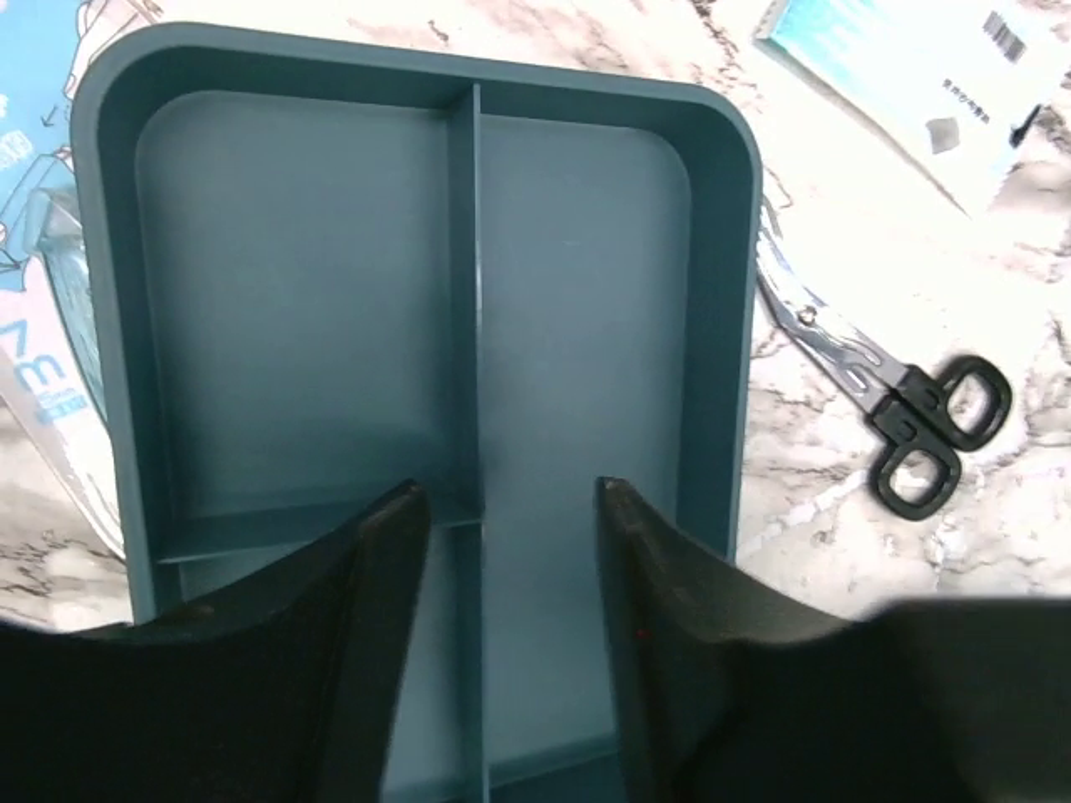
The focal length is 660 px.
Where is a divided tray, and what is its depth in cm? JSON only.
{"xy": [586, 335], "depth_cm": 19.2}
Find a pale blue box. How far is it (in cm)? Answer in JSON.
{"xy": [912, 76], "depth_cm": 20.2}
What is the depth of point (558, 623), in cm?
20.9
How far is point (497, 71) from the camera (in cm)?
14.8
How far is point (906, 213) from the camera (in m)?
0.214
